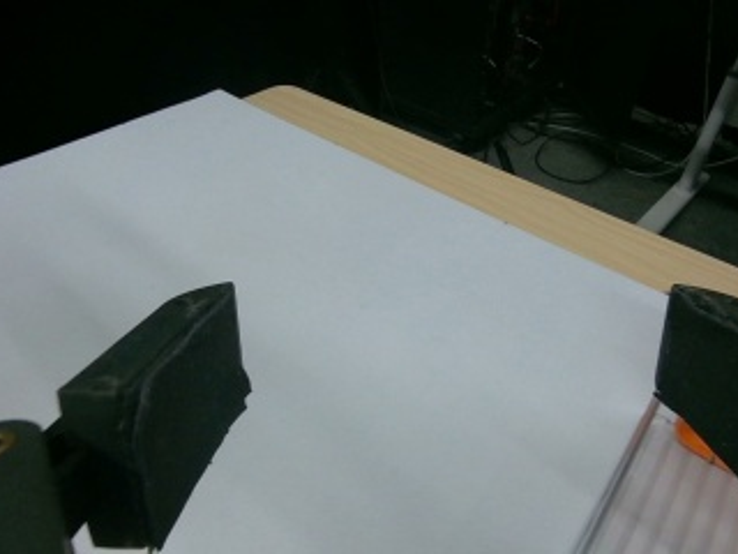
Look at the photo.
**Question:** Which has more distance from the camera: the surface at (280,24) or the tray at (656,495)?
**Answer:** The surface at (280,24) sits farther back.

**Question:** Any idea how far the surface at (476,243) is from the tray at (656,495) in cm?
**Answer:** Just about 21.0 cm.

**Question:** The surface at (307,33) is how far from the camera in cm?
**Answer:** Its depth is about 148.9 cm.

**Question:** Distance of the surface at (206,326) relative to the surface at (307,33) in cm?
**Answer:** Straight line: 159.4 cm.

